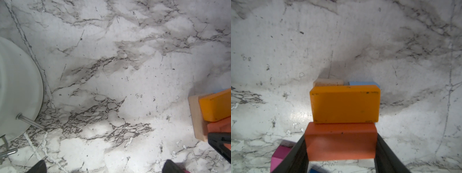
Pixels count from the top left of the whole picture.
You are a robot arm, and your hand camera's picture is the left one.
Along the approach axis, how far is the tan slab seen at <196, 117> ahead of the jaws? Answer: about 76 mm
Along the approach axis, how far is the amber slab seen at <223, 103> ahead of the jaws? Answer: about 68 mm
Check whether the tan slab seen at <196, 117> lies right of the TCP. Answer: yes
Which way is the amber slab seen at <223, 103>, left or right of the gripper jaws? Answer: right
